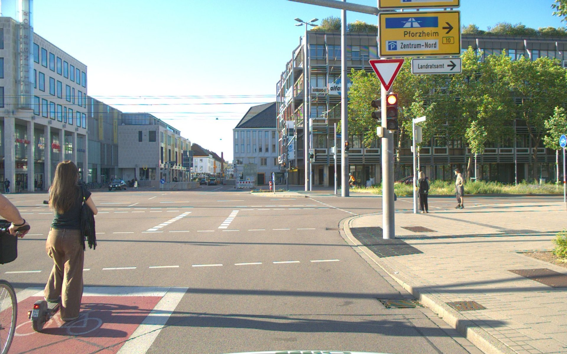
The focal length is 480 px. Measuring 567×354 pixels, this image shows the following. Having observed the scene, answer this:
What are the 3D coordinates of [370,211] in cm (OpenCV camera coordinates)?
(339, 147, 1962)

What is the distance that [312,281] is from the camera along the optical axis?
276 inches

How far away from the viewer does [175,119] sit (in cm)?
3689

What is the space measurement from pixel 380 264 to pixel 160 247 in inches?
177

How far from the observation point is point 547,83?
57392 mm

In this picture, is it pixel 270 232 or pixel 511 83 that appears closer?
pixel 270 232

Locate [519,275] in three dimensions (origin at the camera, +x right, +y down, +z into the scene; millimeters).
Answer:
(3311, 1383, 6808)

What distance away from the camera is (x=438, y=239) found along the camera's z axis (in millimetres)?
10684

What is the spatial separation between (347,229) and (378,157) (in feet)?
183

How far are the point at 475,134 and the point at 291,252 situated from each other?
37229mm

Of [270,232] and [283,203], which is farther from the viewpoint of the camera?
[283,203]

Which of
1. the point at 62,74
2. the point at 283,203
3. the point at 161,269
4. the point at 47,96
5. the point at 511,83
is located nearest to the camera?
the point at 161,269

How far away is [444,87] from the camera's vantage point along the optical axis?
6780 cm

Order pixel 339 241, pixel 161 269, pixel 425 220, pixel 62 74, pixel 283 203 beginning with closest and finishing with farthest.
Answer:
pixel 161 269, pixel 339 241, pixel 425 220, pixel 283 203, pixel 62 74

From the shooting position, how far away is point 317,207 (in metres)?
21.5

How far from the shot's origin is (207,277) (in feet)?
23.4

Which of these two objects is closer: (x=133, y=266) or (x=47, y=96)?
(x=133, y=266)

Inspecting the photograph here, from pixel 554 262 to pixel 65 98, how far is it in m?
80.9

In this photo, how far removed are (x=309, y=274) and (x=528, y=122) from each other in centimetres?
6287

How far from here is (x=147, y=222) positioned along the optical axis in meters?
15.3

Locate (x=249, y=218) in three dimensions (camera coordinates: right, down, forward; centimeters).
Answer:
(-135, 145, 1639)

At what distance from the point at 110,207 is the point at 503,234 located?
678 inches

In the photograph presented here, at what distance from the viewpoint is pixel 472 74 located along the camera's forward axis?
56.7 metres
